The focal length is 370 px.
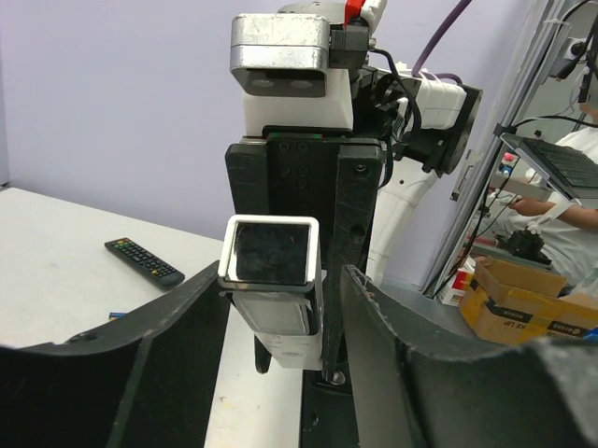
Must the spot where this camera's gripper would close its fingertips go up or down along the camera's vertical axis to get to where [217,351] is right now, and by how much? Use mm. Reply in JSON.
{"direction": "down", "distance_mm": 24}

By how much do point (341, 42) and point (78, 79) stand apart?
802 millimetres

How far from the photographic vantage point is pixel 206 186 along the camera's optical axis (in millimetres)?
828

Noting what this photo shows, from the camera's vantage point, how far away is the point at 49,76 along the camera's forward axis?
757 millimetres

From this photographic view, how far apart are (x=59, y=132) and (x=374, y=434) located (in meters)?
0.940

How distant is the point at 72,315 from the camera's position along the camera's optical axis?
0.536m

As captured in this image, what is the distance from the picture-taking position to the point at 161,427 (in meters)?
0.076

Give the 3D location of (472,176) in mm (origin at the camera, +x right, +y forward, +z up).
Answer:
(370, 772, 109)

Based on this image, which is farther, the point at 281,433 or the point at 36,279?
the point at 36,279

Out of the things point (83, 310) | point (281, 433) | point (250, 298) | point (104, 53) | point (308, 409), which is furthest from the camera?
point (104, 53)

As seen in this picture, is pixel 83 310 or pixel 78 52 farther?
pixel 78 52

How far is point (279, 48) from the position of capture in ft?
0.489

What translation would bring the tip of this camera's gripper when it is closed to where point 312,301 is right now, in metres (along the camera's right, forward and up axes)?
(0.010, -0.032, -0.006)

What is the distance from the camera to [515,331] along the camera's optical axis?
74.2 centimetres

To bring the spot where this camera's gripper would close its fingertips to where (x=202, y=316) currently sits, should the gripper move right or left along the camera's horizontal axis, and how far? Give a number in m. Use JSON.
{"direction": "left", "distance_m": 0.022}

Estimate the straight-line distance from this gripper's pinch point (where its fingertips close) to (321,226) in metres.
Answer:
0.076

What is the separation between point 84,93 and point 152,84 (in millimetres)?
153

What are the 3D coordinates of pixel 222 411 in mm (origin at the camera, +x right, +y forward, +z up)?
(-94, 463, -232)

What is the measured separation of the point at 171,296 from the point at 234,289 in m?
0.019

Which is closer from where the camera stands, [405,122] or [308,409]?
[405,122]

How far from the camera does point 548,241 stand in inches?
53.96

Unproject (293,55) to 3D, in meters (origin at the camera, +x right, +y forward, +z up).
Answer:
(-0.001, 0.149, 0.070)

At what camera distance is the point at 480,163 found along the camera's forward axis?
75.4cm

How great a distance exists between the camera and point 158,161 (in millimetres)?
814

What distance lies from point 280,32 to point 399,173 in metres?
0.405

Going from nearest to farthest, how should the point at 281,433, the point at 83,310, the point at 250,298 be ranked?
the point at 250,298 < the point at 281,433 < the point at 83,310

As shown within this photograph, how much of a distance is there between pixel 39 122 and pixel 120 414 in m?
0.947
